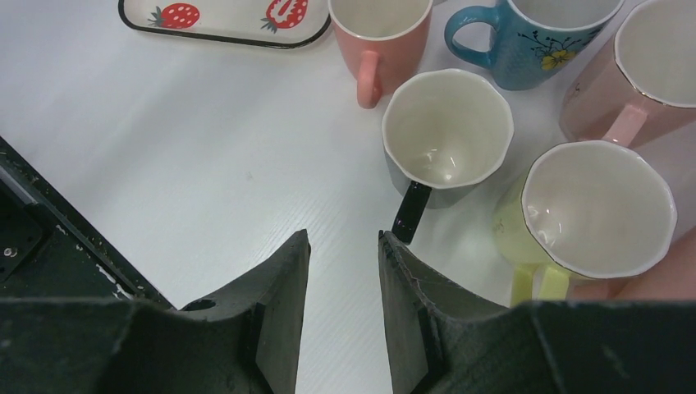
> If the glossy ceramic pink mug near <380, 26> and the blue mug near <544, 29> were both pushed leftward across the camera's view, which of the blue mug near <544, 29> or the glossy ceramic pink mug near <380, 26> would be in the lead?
the glossy ceramic pink mug
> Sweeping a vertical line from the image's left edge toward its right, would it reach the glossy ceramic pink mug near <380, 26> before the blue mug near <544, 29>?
yes
